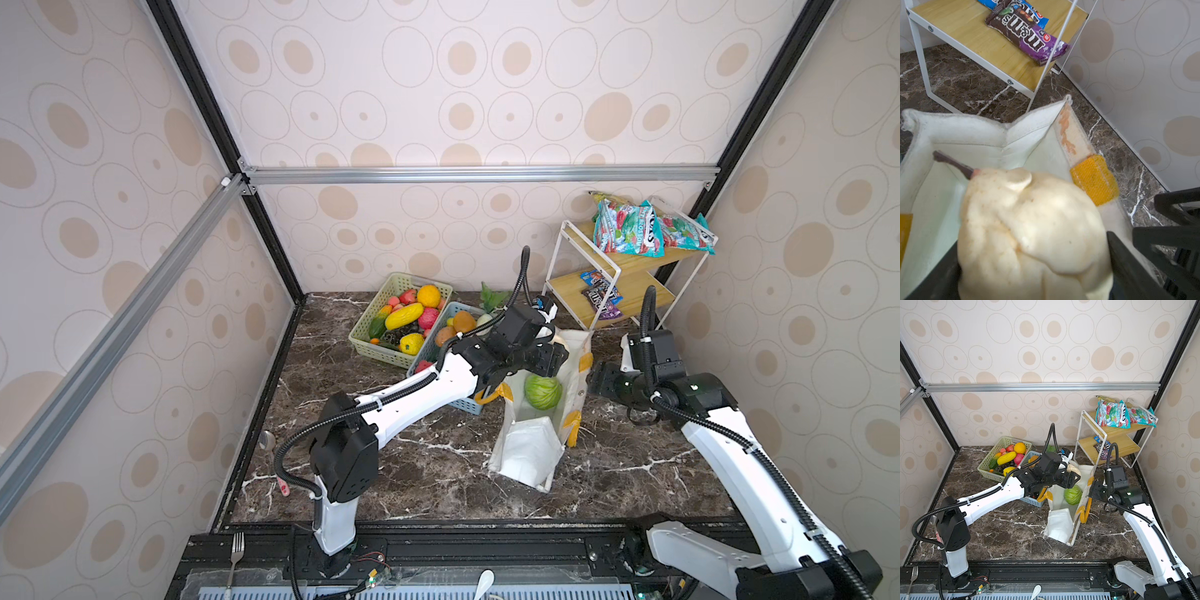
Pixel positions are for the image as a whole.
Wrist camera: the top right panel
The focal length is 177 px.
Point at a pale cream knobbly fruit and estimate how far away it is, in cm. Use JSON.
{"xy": [1027, 224], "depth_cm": 6.7}
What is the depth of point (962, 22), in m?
0.260
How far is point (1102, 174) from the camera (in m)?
0.151
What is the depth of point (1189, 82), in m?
0.396
